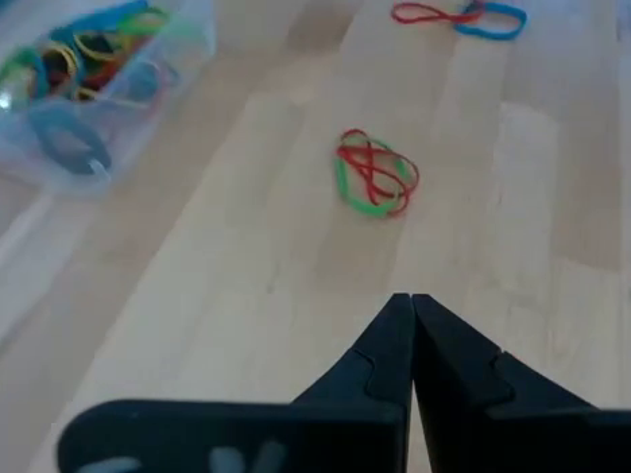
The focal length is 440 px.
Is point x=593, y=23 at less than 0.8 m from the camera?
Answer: Yes.
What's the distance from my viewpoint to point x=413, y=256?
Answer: Roughly 0.269 m.
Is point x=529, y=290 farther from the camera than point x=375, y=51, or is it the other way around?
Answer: Point x=375, y=51.
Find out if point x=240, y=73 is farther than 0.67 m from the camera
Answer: No.
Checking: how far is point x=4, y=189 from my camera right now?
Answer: Roughly 0.303 m.
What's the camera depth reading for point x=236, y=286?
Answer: Roughly 0.263 m.
